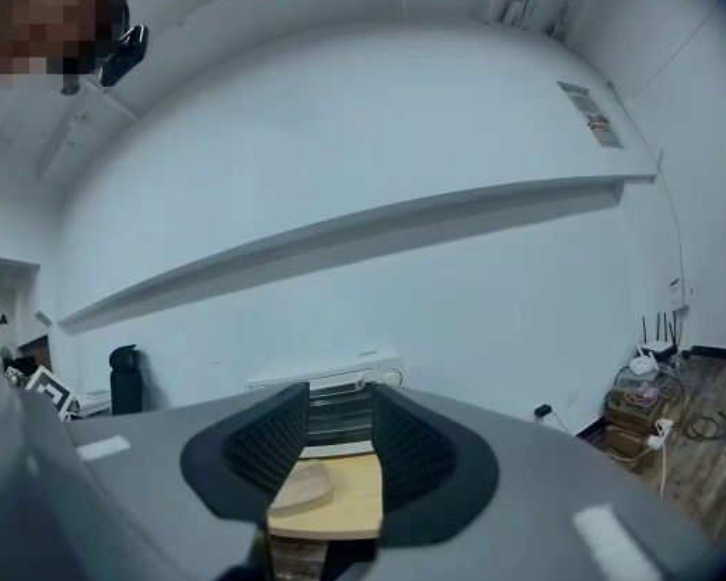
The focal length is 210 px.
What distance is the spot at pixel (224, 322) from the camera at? About 96.7 cm.
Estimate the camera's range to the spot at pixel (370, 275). Somewhere near 95.6 cm.
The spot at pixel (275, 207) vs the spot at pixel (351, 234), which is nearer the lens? The spot at pixel (275, 207) is nearer the lens.
